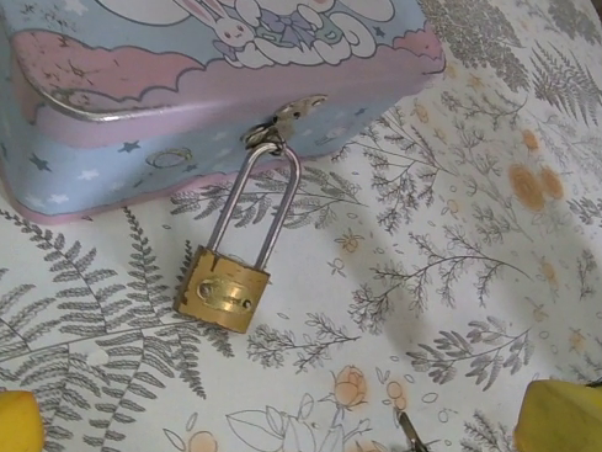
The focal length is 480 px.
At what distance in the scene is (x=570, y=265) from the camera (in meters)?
0.361

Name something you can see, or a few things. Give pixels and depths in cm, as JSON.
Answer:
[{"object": "tin box", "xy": [57, 86], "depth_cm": 10.7}, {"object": "tablecloth", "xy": [561, 259], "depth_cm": 35.6}, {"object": "padlock", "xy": [223, 292], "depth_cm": 17.4}]

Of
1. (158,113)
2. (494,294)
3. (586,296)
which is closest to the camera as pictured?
(158,113)

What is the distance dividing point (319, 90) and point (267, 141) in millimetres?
29

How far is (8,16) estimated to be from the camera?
0.107 meters

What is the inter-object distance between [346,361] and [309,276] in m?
0.041

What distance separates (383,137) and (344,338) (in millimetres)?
131

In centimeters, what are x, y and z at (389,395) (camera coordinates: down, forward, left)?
(7.8, 22.2, -4.1)

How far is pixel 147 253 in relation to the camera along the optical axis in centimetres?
18.2

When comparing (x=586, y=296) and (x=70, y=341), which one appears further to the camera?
(x=586, y=296)

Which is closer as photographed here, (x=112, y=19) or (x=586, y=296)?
(x=112, y=19)

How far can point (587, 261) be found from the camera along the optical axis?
1.240ft

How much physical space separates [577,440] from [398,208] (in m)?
0.202

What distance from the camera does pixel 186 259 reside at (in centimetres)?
19.1

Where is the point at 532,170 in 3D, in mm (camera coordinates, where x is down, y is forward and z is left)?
(-43, 383, -179)

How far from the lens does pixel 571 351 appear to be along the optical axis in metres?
0.319

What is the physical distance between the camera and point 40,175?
13.6cm

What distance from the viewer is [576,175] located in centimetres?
42.5
